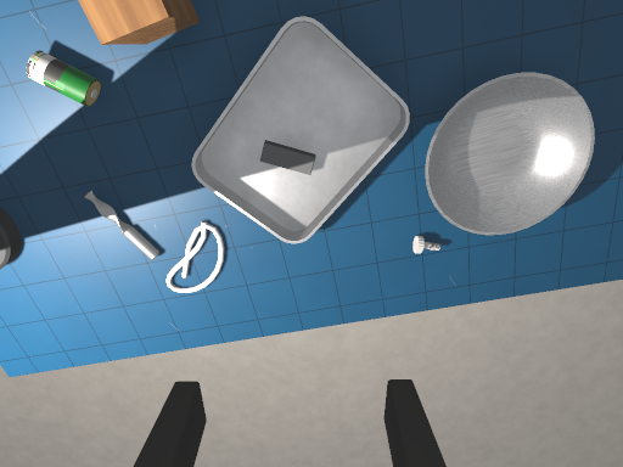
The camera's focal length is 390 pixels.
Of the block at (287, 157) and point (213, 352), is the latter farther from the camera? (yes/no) yes
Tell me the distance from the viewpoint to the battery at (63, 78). about 33.5 centimeters
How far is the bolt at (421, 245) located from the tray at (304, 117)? about 17.8 centimeters
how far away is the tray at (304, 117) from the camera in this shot about 37.1 centimeters
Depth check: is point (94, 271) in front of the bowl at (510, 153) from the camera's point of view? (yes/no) no
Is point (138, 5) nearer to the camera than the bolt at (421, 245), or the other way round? point (138, 5)
